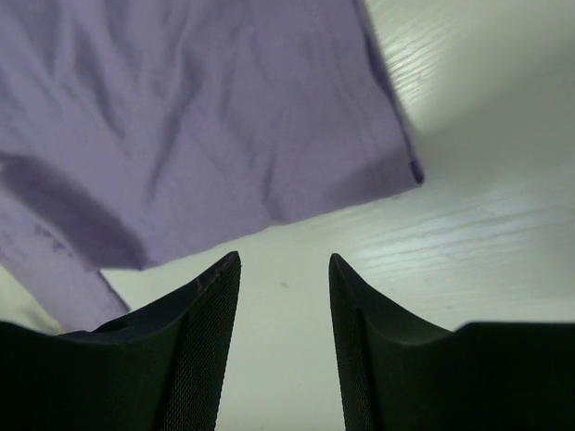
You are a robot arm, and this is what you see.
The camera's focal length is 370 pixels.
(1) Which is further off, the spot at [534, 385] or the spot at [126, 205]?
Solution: the spot at [126, 205]
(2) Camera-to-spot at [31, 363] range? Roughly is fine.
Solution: 4 cm
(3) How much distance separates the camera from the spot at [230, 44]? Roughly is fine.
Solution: 18 cm
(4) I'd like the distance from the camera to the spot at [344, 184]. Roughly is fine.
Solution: 18 cm
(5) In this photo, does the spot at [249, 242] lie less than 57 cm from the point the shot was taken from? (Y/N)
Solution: Y
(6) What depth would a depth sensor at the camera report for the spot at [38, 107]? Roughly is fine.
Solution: 29 cm
